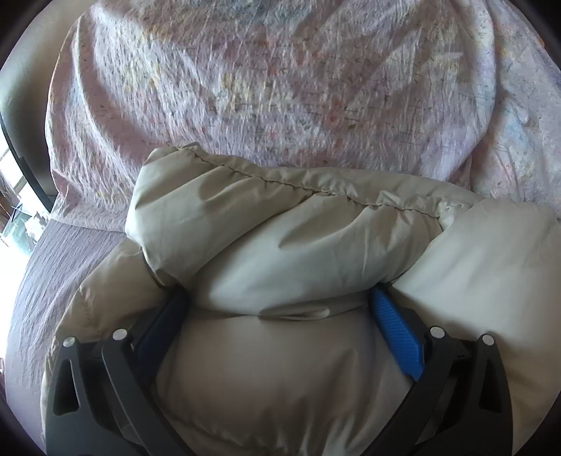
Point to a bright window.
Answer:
[14,218]

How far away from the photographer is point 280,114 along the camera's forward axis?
0.121m

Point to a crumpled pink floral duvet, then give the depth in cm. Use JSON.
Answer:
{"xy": [281, 88], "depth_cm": 11.1}

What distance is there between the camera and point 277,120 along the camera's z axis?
0.124m

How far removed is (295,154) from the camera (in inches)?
5.39

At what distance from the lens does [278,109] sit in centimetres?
11.9

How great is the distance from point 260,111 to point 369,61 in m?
0.085

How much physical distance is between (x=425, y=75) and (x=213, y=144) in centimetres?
17.5

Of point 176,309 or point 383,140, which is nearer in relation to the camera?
point 176,309

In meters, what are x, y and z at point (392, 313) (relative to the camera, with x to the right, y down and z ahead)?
(0.052, 0.038, 0.084)

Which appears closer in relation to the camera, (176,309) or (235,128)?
(176,309)

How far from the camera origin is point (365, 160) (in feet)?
0.443

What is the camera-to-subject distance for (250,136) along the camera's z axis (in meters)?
0.134

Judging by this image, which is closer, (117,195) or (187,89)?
(187,89)

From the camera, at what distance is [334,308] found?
10.4 centimetres

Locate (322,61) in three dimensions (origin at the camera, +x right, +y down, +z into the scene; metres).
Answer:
(0.027, -0.106, 0.103)

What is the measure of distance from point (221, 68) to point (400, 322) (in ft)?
0.556

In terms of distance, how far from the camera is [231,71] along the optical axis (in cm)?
10.5

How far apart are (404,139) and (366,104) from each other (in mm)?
40
